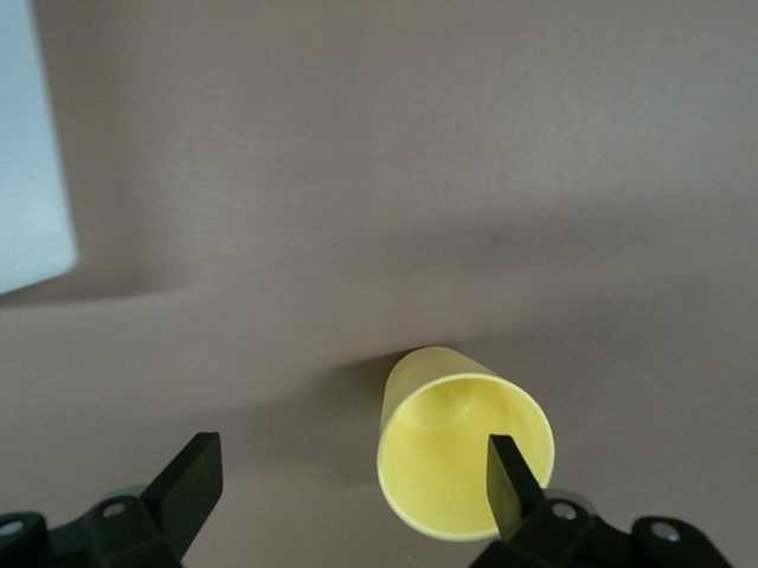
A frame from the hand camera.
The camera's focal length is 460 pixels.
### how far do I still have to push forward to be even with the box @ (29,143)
~8.8 centimetres

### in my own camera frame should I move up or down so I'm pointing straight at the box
up

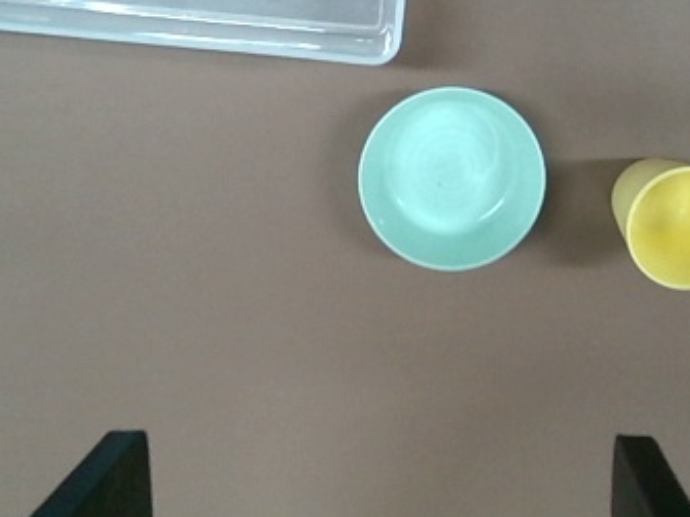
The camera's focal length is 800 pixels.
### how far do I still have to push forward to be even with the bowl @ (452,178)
~39.3 centimetres

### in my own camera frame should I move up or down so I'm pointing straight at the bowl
up

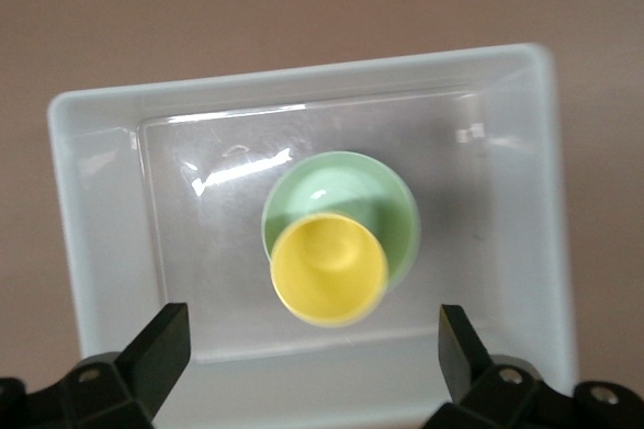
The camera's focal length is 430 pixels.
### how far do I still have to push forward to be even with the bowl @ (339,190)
~21.2 centimetres

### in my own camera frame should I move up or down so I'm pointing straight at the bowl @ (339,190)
up

